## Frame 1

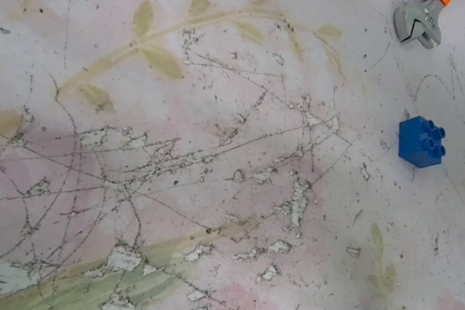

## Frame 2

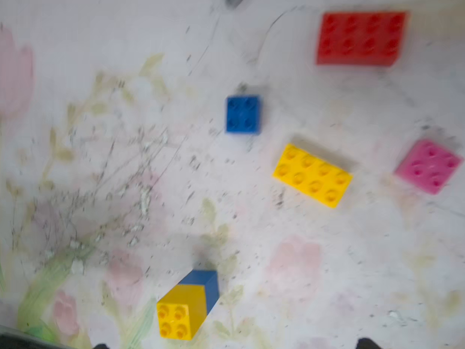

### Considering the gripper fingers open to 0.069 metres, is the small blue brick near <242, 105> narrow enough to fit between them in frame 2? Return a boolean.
True

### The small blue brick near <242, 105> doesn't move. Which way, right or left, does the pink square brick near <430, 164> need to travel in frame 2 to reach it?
Left.

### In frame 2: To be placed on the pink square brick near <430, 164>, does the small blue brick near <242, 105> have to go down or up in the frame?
Down.

